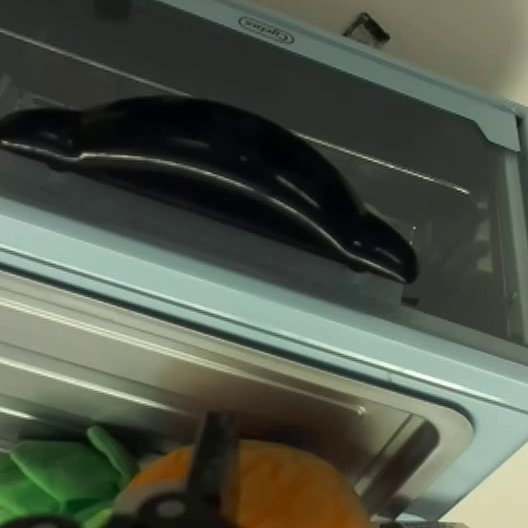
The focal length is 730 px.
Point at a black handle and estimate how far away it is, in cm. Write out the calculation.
Location: (188, 150)
Opposite edges: (203, 211), (237, 108)
Size in the image = sqrt((237 - 203)**2 + (211 - 108)**2) = 108 px
Actual size ~ 3.3 cm
Distance = focal length * actual size / size in the image = 730 * 3.3 / 108 = 22.3 cm
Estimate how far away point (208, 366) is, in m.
0.261
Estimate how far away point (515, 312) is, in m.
0.273
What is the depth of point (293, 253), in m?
0.239
